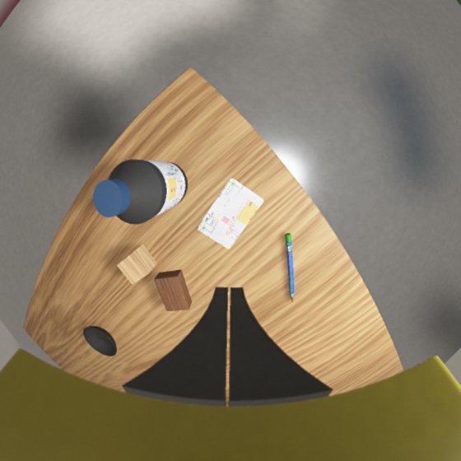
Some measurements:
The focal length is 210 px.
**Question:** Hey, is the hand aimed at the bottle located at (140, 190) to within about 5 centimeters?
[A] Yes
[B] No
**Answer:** B

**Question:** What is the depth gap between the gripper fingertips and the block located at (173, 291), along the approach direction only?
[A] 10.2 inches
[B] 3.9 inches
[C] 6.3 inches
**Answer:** C

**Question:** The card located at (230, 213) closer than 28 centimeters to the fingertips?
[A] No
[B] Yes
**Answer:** B

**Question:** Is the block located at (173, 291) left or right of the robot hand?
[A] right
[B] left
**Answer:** B

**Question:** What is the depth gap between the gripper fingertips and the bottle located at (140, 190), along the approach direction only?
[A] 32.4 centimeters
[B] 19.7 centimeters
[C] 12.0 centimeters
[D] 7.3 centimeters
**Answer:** D

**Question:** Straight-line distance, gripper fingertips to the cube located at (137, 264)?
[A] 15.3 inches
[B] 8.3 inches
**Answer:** B

